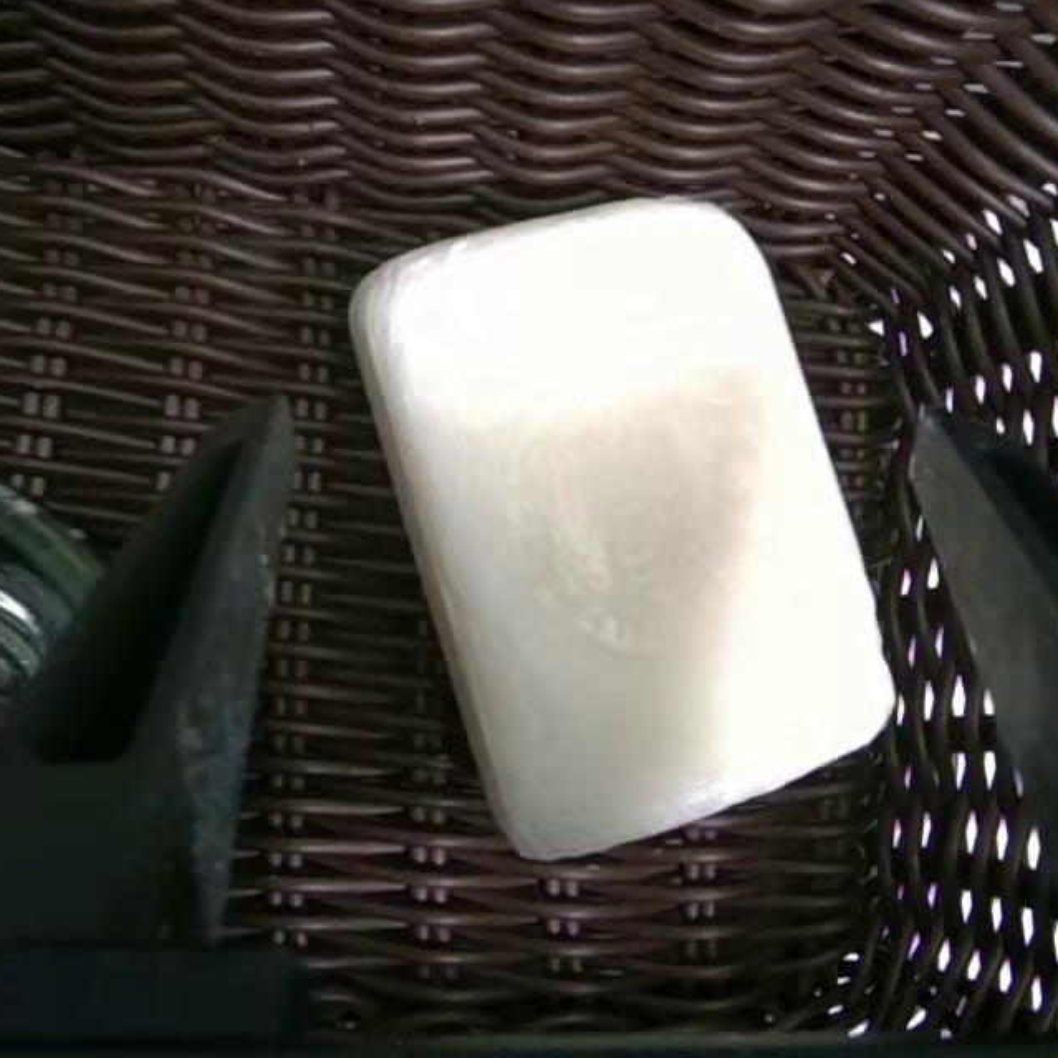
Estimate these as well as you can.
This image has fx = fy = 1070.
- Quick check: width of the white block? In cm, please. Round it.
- 6 cm
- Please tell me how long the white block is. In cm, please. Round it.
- 9 cm
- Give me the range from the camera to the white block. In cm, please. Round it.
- 16 cm
